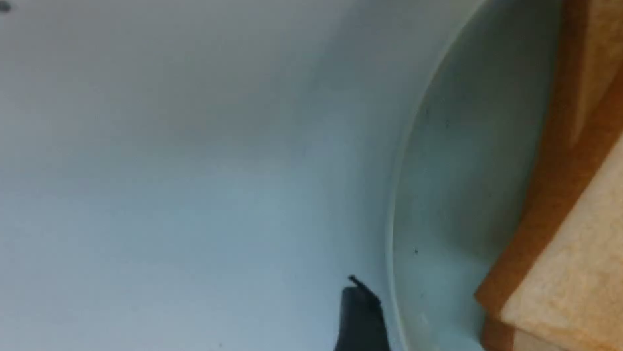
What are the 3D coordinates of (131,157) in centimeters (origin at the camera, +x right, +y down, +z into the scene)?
(-4.6, -0.5, 15.1)

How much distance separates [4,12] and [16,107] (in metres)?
0.023

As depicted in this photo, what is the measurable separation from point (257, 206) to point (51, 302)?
0.189 ft

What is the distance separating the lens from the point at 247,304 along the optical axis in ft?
0.530

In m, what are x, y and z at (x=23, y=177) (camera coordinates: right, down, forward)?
(-0.071, 0.001, 0.146)

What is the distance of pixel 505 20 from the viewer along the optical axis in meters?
0.175

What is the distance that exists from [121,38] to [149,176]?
0.116 feet

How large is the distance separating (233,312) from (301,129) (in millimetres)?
53

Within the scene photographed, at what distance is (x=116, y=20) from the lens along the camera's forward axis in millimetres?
148

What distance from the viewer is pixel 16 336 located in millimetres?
148

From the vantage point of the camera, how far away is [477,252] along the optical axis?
0.178 meters

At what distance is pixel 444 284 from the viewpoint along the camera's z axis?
176 millimetres

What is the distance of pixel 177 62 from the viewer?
152 millimetres

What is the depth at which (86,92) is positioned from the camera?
148 mm

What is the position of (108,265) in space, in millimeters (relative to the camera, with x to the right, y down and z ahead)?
(-52, 23, 152)

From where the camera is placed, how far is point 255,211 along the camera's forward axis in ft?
0.524

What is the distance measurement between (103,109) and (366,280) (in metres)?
0.084

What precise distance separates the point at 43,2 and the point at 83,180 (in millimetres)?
44
